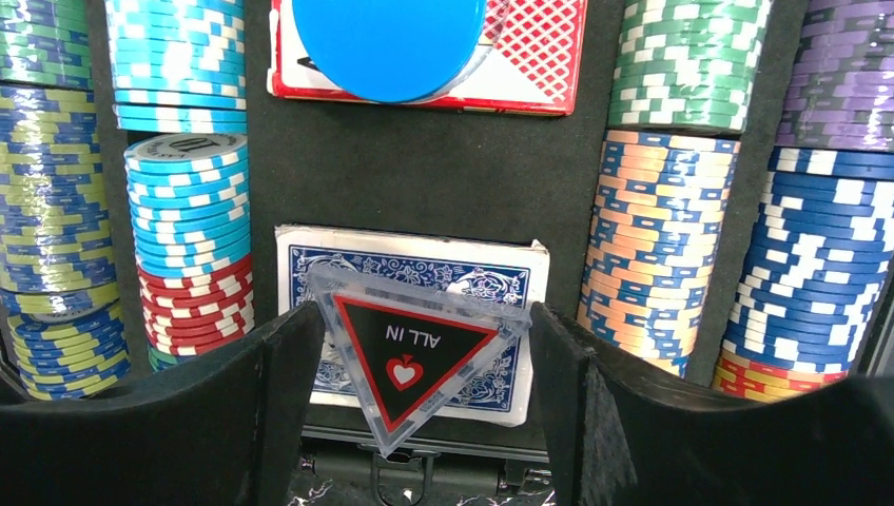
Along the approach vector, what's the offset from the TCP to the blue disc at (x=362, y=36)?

Roughly 1.4 in ahead of the tips.

